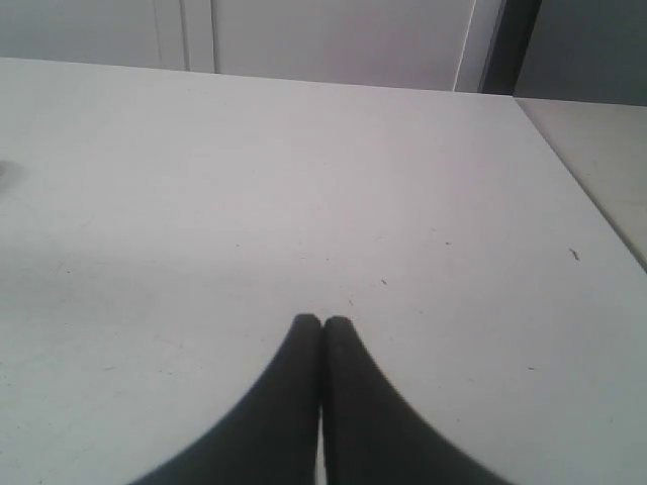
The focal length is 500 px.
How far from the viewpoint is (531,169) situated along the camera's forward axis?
0.53m

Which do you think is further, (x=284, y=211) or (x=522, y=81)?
(x=522, y=81)

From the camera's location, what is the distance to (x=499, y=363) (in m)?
0.32

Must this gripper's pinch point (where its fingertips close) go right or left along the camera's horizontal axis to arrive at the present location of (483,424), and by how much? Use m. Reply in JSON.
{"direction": "right", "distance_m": 0.093}

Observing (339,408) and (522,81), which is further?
(522,81)

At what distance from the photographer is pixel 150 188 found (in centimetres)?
45.7

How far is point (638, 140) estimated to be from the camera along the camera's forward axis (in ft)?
2.01

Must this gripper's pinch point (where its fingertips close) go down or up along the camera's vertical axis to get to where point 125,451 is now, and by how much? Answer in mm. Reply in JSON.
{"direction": "down", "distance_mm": 87}

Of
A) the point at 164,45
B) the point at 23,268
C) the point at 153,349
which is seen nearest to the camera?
the point at 153,349

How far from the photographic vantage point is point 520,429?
11.27 inches

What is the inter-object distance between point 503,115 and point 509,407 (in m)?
0.45

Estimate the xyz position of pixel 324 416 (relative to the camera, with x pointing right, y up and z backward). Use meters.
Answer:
(0.000, -0.039, -0.100)

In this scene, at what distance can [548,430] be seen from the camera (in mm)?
287

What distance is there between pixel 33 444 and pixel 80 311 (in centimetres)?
9.4

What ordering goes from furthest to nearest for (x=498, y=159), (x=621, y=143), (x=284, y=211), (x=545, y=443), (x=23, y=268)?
1. (x=621, y=143)
2. (x=498, y=159)
3. (x=284, y=211)
4. (x=23, y=268)
5. (x=545, y=443)

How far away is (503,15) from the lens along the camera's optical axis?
103.7cm

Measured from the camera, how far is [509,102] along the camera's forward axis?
0.69 meters

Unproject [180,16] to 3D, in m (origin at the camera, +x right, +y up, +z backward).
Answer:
(-0.299, 0.434, -1.061)

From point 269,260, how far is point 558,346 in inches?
8.40

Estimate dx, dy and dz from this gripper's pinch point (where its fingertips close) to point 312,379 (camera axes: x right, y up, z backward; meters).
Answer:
(-0.001, 0.004, 0.031)

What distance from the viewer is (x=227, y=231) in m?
0.41

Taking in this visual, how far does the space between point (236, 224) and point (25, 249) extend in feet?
0.52

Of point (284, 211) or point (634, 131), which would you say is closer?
point (284, 211)

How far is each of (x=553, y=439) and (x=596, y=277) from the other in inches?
6.47

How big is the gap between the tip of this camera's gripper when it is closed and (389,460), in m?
0.06

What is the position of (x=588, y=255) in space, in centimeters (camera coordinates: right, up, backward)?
(22.3, -2.8, -42.1)

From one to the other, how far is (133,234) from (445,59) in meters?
0.90
